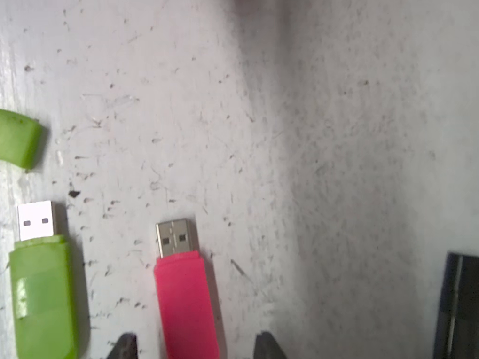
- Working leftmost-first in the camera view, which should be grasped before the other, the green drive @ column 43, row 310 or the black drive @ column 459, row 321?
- the green drive
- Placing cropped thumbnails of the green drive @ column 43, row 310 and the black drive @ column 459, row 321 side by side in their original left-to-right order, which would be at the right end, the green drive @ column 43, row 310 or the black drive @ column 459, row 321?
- the black drive
